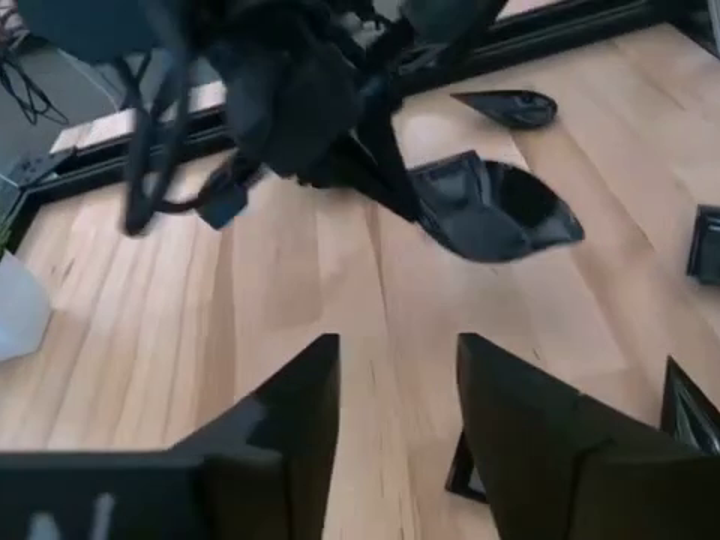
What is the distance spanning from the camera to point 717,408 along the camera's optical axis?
248mm

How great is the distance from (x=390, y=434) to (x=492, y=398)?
21.5 cm

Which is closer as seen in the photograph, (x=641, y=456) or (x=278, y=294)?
(x=641, y=456)

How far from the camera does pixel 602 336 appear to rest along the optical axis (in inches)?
11.43

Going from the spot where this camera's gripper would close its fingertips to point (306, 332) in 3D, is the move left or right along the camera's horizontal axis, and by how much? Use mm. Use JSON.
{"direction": "left", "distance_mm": 48}

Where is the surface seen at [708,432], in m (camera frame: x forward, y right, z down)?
(0.225, 0.163, 0.076)

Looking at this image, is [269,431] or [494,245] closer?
[269,431]

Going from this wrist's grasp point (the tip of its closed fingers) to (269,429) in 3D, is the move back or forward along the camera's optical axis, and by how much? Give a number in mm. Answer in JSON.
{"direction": "back", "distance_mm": 46}

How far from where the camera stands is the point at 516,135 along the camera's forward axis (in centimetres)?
43.3

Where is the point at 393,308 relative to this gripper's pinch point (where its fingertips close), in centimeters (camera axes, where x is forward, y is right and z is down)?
(23.4, 1.4, 0.7)

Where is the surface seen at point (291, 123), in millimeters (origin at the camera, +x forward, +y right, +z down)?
(201, -28, -61)

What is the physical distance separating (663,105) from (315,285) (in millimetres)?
331

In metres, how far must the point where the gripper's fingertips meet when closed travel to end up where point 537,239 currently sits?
0.190

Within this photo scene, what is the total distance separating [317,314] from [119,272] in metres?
0.217

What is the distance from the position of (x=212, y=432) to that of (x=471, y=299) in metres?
0.284

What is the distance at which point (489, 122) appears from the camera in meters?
0.457

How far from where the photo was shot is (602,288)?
0.311 metres

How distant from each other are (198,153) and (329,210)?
20.9 centimetres

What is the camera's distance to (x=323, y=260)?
15.46 inches

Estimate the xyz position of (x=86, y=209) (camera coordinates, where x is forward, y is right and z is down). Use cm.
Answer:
(54.0, -30.7, -6.8)

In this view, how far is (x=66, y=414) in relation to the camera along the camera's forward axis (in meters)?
0.355

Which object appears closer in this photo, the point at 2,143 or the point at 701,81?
the point at 701,81

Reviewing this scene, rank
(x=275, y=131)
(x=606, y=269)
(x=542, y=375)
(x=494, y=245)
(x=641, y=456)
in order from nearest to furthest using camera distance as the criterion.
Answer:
1. (x=641, y=456)
2. (x=542, y=375)
3. (x=275, y=131)
4. (x=494, y=245)
5. (x=606, y=269)

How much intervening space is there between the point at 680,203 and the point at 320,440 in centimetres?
35.7

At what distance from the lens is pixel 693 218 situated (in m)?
0.329

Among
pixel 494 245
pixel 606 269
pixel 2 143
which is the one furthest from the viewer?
pixel 2 143

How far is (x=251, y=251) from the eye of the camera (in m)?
0.423
